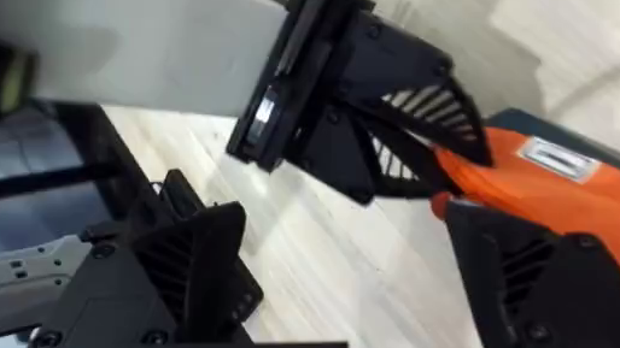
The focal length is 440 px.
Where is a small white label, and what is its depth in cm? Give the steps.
Location: (571, 164)
Endpoints: (523, 146), (592, 173)
Apparent size = √((592 − 523)² + (173 − 146)²) = 74 px
Real size ≈ 3.8 cm
Depth = focal length × real size ÷ apparent size = 440 × 3.8 ÷ 74 = 22.6 cm
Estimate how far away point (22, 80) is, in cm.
12.7
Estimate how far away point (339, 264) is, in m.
0.414
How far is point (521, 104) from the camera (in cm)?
28.4
